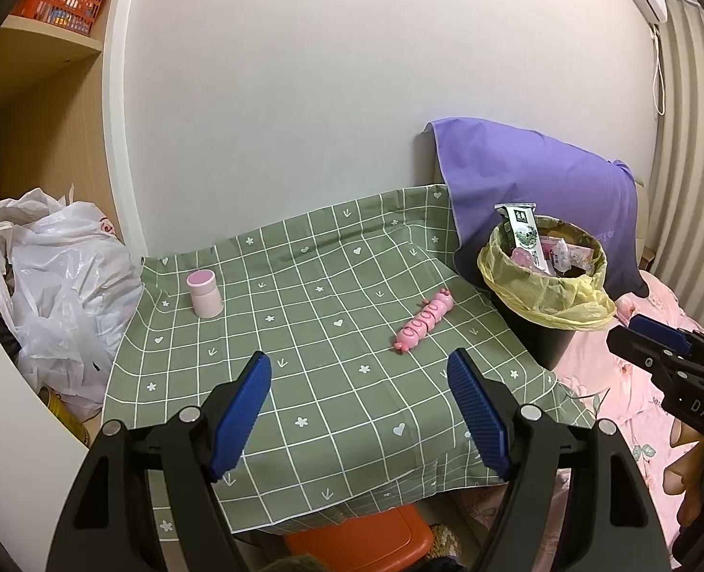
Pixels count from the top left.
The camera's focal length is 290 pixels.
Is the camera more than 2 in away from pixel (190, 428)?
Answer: Yes
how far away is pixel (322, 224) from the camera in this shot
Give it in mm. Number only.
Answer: 534
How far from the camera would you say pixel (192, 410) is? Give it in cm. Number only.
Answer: 7.2
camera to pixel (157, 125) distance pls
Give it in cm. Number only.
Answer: 36.7
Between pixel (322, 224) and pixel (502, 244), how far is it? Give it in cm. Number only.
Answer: 32.3
